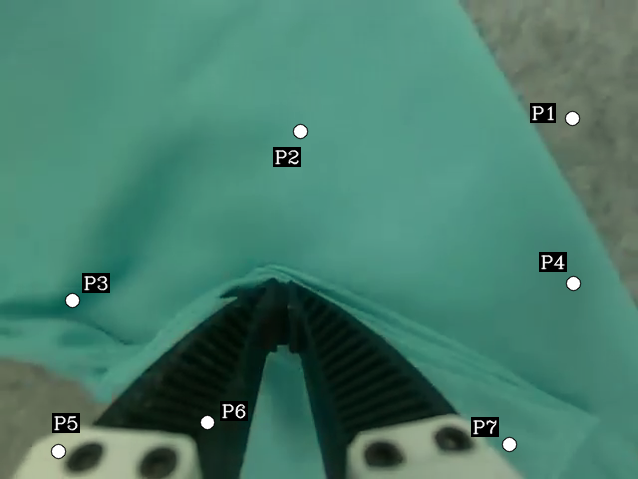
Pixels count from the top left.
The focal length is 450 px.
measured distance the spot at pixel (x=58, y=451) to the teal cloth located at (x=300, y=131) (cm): 7.9
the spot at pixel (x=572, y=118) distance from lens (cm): 10.8
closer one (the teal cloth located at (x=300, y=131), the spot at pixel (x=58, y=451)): spot at pixel (x=58, y=451)
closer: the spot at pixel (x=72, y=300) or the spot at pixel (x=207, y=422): spot at pixel (x=207, y=422)
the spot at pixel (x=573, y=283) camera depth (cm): 12.1
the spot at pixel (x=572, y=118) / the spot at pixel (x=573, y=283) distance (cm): 4.3
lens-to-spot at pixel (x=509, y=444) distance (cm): 13.8
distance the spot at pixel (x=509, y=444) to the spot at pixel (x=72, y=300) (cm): 13.4
